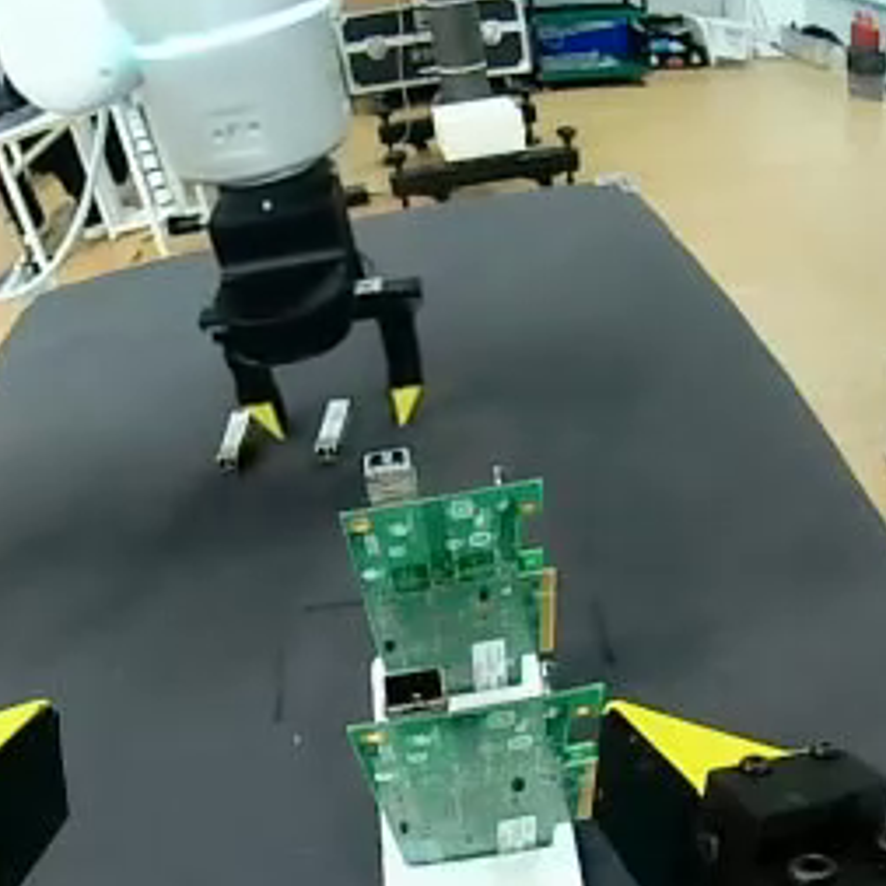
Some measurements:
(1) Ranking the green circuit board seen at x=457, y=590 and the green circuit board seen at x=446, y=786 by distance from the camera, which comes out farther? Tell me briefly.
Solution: Looks like the green circuit board seen at x=457, y=590.
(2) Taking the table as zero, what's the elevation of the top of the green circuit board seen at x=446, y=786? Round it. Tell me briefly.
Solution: It reaches 5 in.
